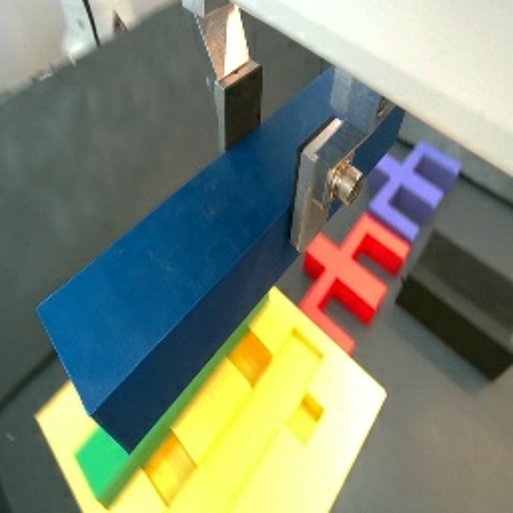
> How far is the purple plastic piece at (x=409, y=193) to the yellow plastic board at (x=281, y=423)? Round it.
32 cm
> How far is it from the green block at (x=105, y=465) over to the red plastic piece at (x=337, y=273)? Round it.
28 cm
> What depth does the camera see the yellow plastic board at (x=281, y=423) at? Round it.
29 cm
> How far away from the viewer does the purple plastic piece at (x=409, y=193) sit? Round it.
45 cm
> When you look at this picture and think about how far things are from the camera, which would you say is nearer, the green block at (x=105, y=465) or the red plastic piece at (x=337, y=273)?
the green block
